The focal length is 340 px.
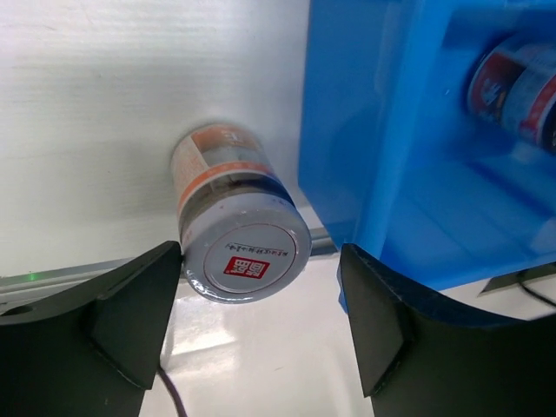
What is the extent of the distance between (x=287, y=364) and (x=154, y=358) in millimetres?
332

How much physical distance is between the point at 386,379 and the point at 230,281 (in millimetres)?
86

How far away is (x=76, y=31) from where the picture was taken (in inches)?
6.50

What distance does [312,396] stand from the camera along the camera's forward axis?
0.498 meters

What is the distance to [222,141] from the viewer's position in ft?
0.617

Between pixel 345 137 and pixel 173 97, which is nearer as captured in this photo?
pixel 345 137

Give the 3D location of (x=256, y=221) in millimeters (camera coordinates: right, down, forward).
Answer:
(-6, 4, 145)

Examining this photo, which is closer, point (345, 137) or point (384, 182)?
point (384, 182)

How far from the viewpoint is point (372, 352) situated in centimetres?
10.3

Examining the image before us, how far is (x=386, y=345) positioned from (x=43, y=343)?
7.9cm

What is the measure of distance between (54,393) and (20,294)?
22.7 centimetres

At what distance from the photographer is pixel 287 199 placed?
162 millimetres

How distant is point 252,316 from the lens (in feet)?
1.116

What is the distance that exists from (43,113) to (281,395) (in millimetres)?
438

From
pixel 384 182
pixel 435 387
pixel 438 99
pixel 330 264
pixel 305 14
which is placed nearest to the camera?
pixel 435 387

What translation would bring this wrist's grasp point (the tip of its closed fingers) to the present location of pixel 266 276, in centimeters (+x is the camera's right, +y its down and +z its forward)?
(0.3, 1.5, 1.7)

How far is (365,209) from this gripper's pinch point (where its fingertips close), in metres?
0.048

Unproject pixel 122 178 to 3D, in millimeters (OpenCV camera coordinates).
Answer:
(-95, -21, 217)

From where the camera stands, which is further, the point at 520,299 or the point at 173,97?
the point at 520,299

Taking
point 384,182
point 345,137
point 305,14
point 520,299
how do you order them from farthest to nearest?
point 520,299 → point 305,14 → point 345,137 → point 384,182

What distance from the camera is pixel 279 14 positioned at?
187mm

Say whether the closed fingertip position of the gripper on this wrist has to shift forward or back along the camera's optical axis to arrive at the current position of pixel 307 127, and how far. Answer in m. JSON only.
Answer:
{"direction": "forward", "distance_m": 0.067}

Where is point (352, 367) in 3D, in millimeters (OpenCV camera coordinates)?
(114, 220, 478)

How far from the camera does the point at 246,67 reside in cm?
19.8

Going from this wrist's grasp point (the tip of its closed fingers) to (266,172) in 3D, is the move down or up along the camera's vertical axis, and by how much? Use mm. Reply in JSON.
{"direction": "up", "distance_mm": 36}

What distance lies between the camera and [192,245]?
0.145 m

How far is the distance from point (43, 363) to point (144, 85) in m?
0.162
